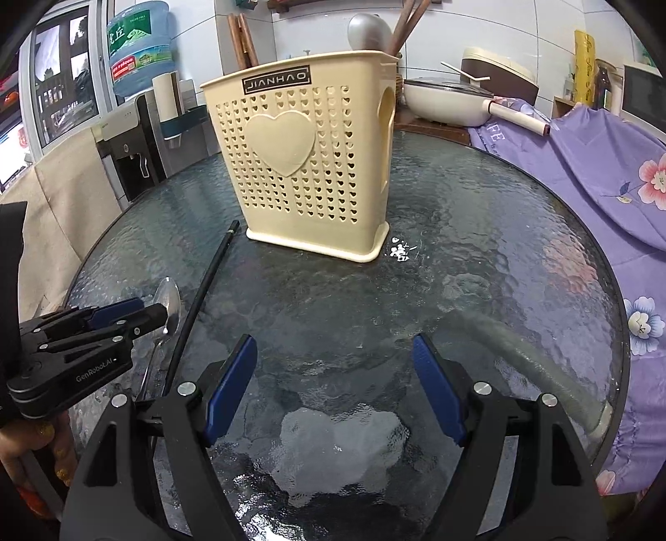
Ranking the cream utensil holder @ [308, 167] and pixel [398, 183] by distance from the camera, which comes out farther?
pixel [398, 183]
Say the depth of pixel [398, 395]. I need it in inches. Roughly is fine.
5
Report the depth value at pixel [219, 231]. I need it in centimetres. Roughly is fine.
27
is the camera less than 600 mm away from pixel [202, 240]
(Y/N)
Y
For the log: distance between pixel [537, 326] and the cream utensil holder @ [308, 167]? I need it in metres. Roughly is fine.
0.21
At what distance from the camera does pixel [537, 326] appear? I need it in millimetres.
144
